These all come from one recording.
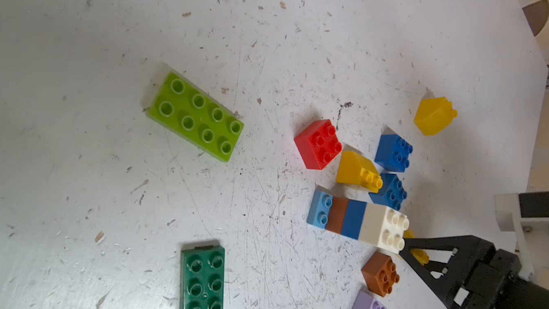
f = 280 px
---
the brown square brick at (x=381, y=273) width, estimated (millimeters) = 38
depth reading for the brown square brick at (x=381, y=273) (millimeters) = 300
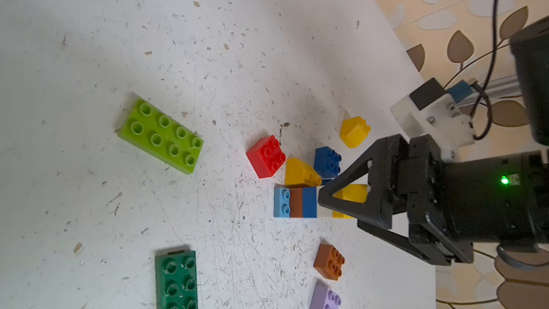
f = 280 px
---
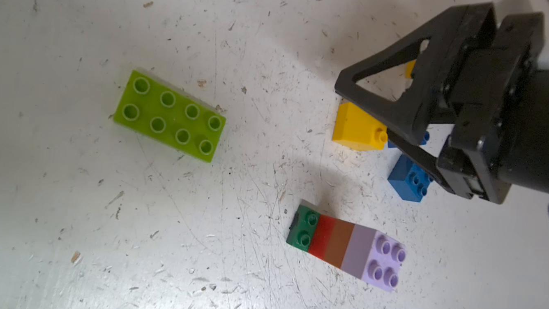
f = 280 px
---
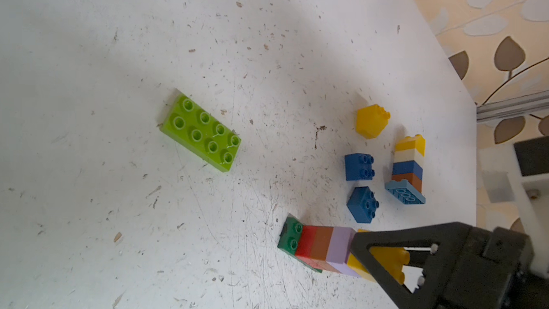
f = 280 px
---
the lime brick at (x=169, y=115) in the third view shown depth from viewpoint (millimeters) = 172
